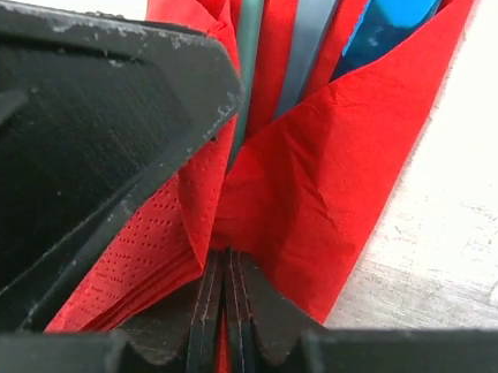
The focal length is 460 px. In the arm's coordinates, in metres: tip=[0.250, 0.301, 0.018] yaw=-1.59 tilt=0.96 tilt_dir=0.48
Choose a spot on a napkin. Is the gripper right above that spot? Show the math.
Napkin: at (342, 187)
Where the gripper would land: (215, 253)
Error right in the image ≈ 0.040 m
Error up in the image ≈ 0.023 m
Image right, in the arm's axes = (cos(yaw), sin(yaw)) = (cos(-1.59), sin(-1.59)) = (-0.019, -1.000)
Image up, in the arm's axes = (-sin(yaw), cos(yaw)) = (1.000, -0.019)
Move = error right · image right + error up · image up = 0.040 · (-0.019, -1.000) + 0.023 · (1.000, -0.019) = (0.022, -0.040) m
Target = tip + move = (0.250, 0.301) + (0.022, -0.040) = (0.272, 0.261) m
Length of the move = √(0.022² + (-0.040)²) = 0.046 m
Lined up (within 0.02 m)? 0.046 ≥ 0.02, so no
